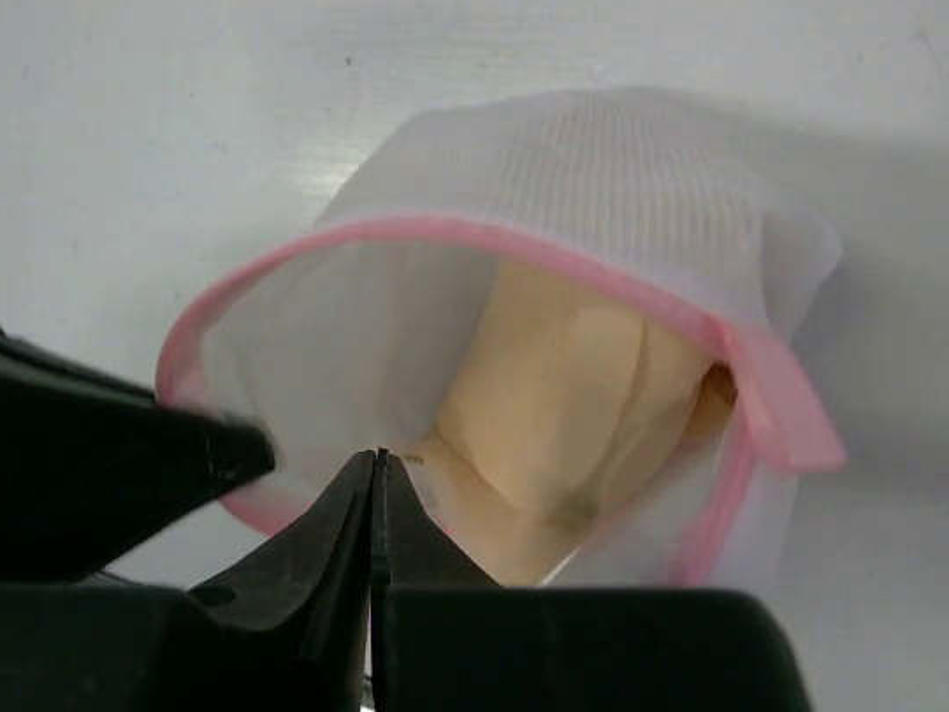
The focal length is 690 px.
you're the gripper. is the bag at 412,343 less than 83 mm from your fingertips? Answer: no
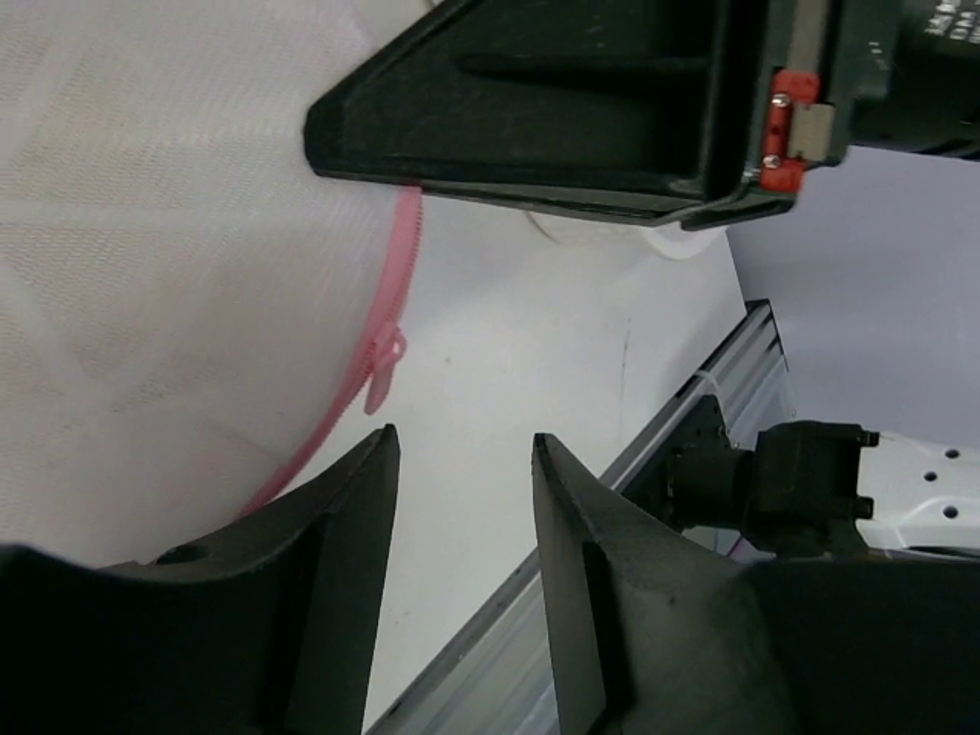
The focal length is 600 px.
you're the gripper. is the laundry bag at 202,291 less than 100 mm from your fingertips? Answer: yes
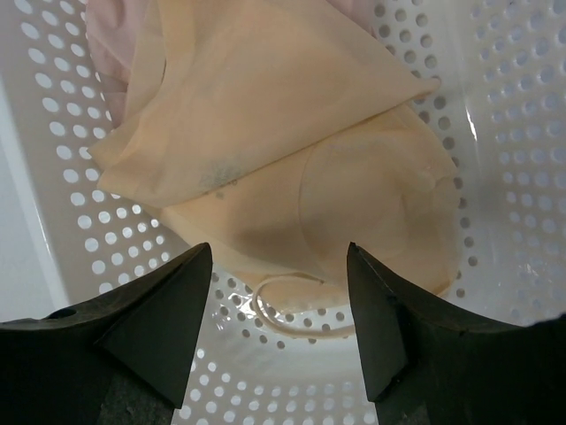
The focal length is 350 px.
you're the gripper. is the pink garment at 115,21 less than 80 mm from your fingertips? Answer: no
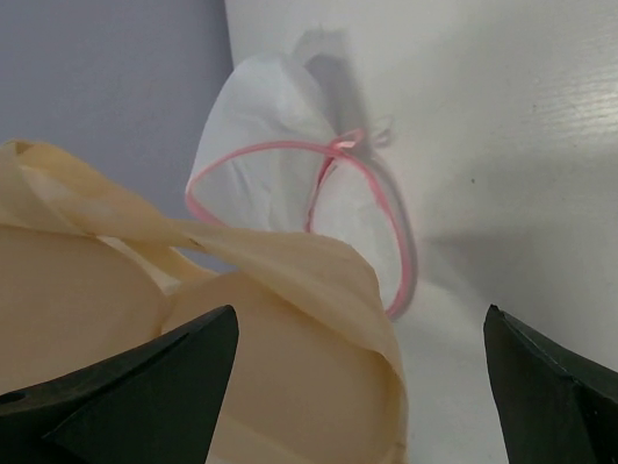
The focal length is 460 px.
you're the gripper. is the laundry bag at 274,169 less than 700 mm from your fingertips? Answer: yes
